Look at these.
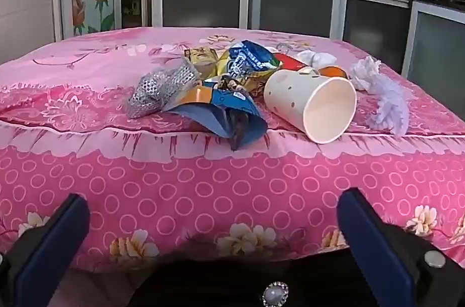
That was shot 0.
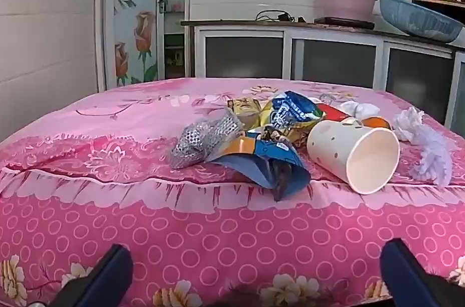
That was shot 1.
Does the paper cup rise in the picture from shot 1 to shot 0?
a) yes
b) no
a)
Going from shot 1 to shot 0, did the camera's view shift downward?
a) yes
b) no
a)
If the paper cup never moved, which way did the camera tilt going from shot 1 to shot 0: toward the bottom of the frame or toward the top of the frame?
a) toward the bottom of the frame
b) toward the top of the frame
a)
